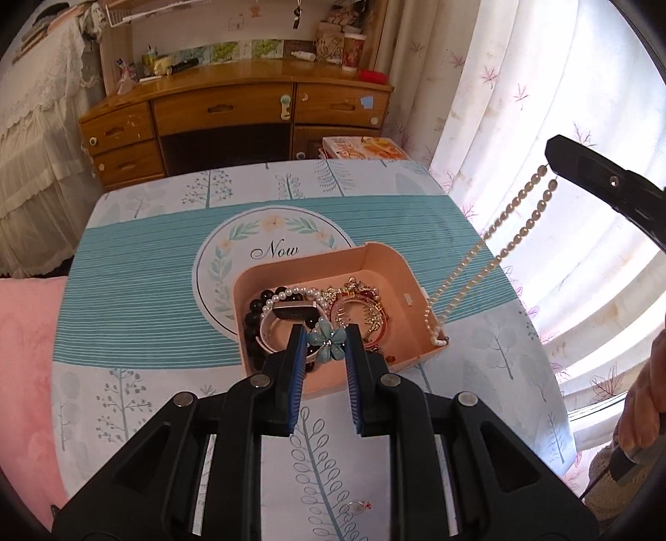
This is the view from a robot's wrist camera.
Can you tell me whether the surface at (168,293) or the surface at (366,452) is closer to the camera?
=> the surface at (366,452)
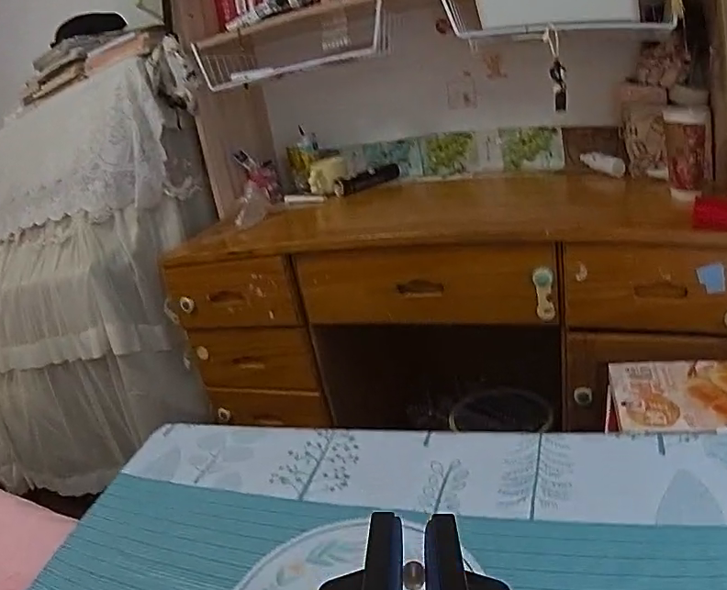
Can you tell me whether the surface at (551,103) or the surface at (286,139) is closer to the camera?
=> the surface at (551,103)
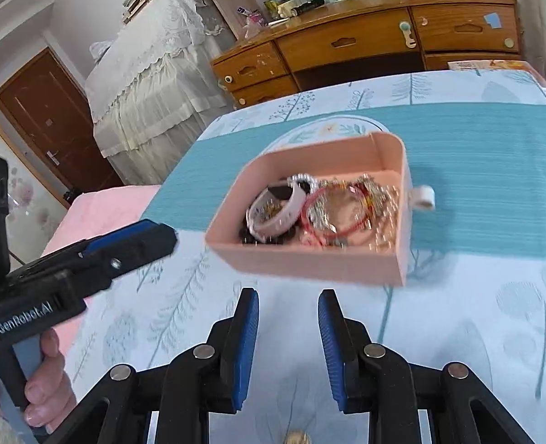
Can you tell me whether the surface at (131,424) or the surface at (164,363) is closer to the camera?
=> the surface at (131,424)
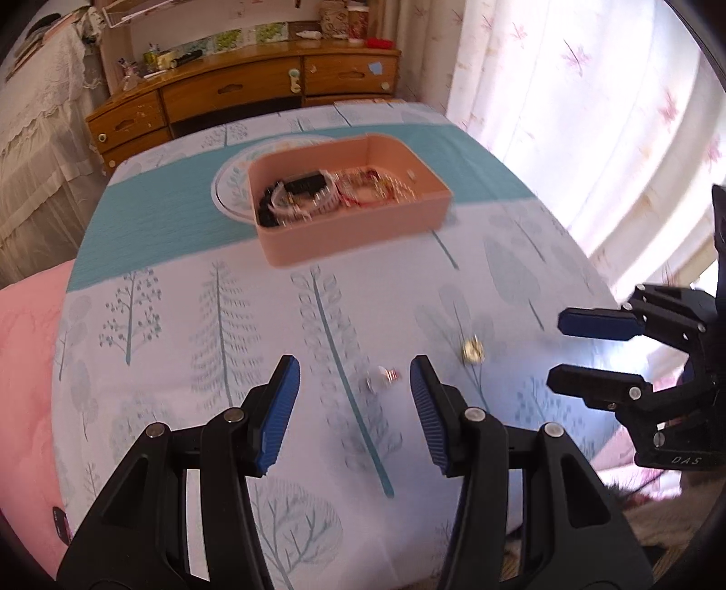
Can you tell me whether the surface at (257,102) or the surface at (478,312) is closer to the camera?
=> the surface at (478,312)
